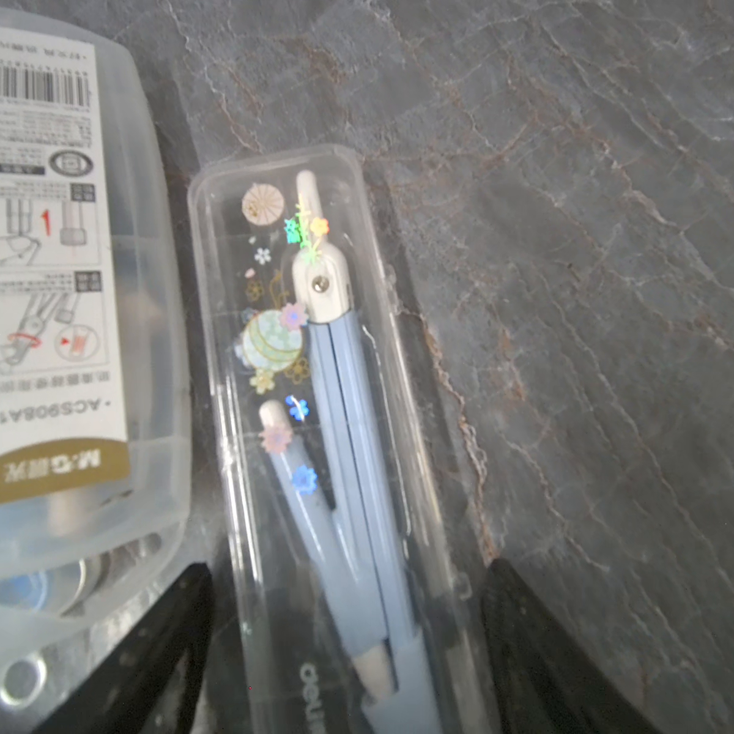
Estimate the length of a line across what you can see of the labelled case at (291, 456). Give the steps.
True span ≈ 5.4 cm
Opposite edges: (220, 468), (421, 435)
Span in pixels = √((421 - 220)² + (468 - 435)²) = 204 px
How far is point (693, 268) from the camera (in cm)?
12.6
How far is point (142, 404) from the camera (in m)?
0.095
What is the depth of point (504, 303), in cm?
12.3
